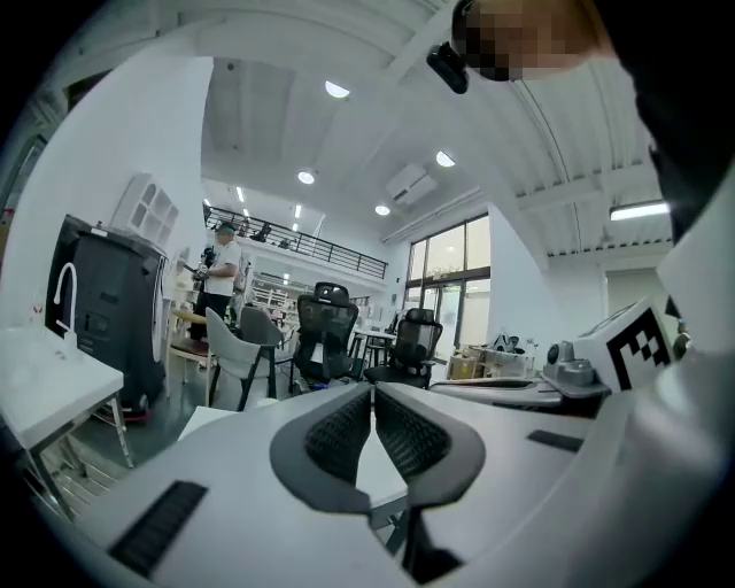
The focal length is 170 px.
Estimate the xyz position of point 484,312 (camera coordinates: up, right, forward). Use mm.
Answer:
(-431, 2761, 3709)

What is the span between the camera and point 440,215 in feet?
15.79

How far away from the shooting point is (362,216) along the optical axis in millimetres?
6507

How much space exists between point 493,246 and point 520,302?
1459mm

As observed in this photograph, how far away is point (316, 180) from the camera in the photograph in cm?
523.9

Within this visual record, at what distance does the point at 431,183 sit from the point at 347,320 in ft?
15.73

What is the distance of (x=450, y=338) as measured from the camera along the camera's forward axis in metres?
4.34

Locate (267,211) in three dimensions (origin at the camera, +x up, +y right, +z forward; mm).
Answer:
(3517, -4293, 6307)

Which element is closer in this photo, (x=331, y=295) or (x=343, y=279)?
(x=331, y=295)

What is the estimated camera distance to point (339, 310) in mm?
1344

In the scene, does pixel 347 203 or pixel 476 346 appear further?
pixel 347 203

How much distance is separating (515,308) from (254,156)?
27.697ft

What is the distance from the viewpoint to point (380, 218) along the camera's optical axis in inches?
257.61

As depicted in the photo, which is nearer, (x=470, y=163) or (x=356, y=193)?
(x=470, y=163)

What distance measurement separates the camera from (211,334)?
78.9 centimetres

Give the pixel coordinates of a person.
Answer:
(219, 275)

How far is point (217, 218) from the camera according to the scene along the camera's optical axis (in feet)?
15.84

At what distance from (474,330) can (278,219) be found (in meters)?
8.27
